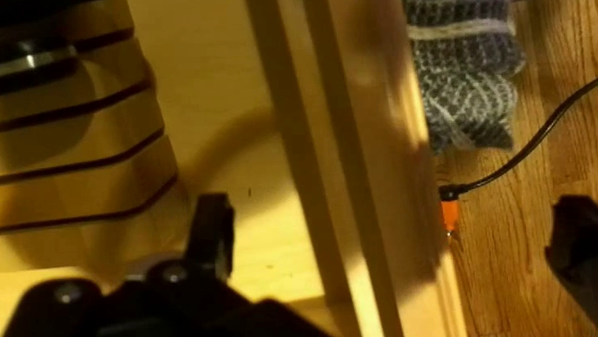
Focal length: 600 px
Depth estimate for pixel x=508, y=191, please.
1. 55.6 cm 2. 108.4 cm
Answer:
2.
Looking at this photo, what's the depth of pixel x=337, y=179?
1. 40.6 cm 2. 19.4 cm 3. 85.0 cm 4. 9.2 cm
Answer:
2.
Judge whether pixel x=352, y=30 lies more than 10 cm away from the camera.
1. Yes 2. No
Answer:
1.
